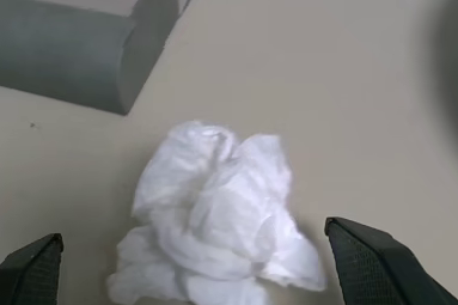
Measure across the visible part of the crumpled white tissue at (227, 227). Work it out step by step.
Real span: about 5.4 cm
Edge pixels: (132, 202), (317, 252)
Apparent span = sqrt((317 - 132)^2 + (252 - 202)^2) = 192 px
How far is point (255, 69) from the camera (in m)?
0.174
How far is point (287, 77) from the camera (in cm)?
17.1
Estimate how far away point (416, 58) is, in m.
0.173
